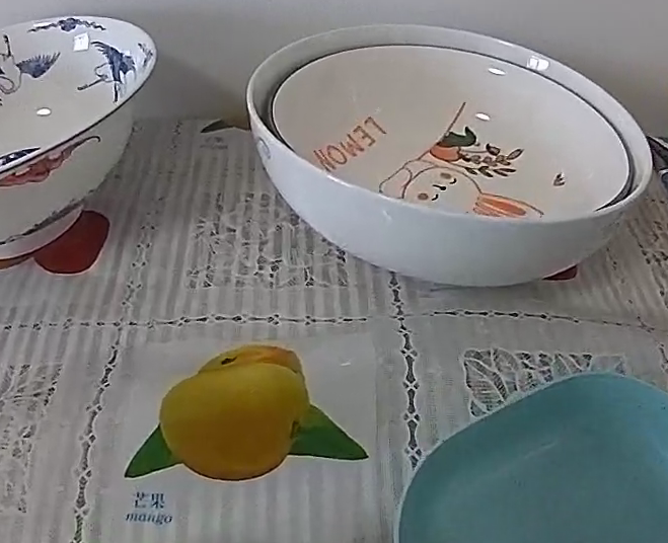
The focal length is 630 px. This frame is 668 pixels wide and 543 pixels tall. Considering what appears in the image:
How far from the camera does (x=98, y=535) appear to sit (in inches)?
7.65

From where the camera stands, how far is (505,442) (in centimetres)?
21.3

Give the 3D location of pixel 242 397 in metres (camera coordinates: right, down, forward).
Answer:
(-0.035, 0.048, 0.232)

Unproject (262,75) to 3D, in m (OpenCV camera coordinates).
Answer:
(-0.035, -0.101, 0.305)

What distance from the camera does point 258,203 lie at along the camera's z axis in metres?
0.335

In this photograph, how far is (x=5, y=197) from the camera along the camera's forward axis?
235 mm

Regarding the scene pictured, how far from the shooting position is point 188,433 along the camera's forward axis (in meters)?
0.221

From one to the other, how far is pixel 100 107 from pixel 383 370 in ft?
0.739

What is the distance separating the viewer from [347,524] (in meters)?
0.205

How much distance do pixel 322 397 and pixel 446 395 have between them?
5.0 centimetres

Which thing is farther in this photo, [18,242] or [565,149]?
[565,149]

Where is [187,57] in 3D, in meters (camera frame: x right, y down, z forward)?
(-0.091, -0.143, 0.382)

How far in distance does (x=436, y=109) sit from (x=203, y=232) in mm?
158

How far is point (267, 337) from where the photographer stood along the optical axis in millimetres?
262

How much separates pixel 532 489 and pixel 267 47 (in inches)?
12.03

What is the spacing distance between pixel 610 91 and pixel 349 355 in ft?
0.997

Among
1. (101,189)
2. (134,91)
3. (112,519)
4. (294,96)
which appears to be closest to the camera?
(112,519)

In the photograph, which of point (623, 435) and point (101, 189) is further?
point (101, 189)

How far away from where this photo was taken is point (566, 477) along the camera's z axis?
21.2cm

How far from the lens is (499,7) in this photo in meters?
0.374

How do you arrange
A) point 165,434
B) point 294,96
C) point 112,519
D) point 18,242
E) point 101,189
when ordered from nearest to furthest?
point 112,519
point 165,434
point 18,242
point 294,96
point 101,189

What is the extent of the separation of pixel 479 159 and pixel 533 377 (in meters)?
0.148

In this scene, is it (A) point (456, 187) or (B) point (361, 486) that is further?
(A) point (456, 187)
